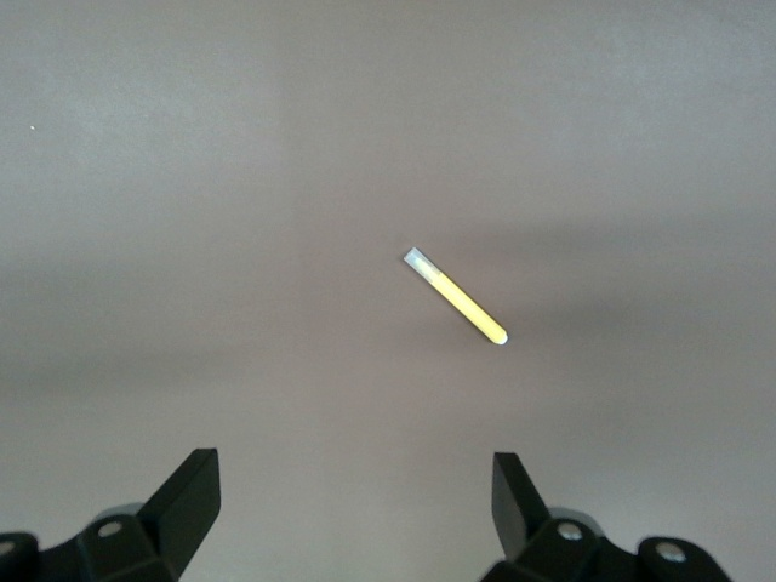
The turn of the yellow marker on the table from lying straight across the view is 43°.
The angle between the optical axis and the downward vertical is 16°.
